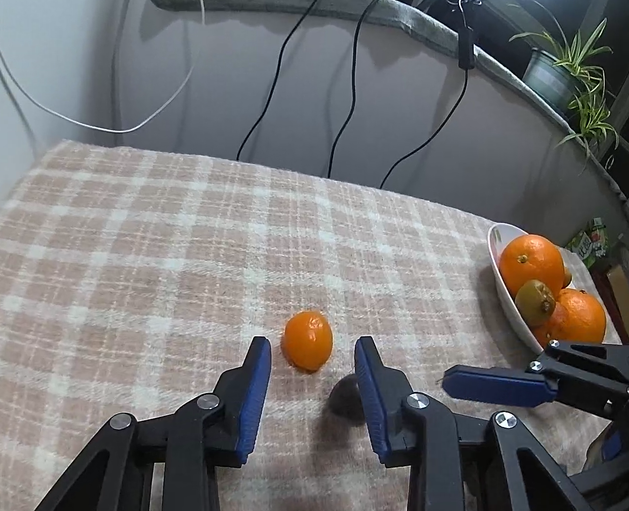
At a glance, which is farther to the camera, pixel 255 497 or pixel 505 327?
pixel 505 327

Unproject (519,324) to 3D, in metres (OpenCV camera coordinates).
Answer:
(0.155, 0.051, 0.182)

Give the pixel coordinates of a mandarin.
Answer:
(308,341)

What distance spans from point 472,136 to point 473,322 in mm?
380

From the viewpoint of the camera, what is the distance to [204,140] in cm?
39.8

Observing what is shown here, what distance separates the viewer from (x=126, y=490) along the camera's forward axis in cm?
4.0

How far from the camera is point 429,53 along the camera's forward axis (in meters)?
0.326

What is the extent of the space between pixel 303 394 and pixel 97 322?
4.38 inches

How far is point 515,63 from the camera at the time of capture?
48.8 centimetres

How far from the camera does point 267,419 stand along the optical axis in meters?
0.121

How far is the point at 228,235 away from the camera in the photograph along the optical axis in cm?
18.4

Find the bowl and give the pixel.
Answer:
(496, 256)

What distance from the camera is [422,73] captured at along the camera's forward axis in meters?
0.351

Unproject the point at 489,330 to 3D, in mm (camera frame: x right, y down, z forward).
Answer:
(143, 59, 207)

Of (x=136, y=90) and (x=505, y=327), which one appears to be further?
(x=136, y=90)

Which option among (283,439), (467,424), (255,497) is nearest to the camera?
(467,424)

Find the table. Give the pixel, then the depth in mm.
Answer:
[125,247], 153 mm

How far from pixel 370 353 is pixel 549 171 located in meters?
0.686

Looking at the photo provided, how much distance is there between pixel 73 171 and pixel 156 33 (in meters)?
0.230

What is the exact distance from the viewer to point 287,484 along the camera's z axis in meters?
0.101
